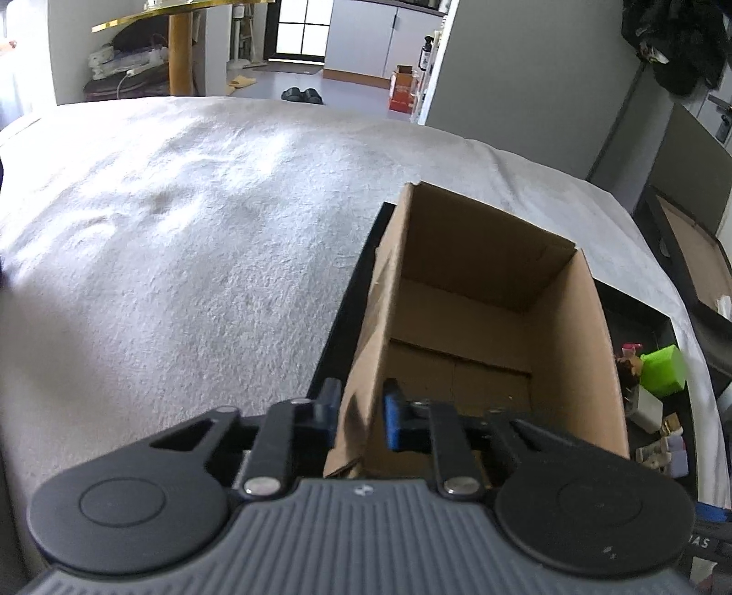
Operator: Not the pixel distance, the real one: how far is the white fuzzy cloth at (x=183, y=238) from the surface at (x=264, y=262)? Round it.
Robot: It comes to 3 inches.
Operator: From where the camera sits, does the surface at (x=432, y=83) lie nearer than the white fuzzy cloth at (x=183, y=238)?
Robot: No
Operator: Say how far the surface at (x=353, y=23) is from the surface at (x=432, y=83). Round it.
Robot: Around 47 inches.
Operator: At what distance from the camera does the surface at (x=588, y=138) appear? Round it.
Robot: It's roughly 46 inches from the lens.
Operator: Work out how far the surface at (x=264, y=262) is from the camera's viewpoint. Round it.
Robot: It's roughly 11 inches from the lens.
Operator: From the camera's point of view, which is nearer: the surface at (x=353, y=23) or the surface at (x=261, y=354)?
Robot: Should be the surface at (x=261, y=354).
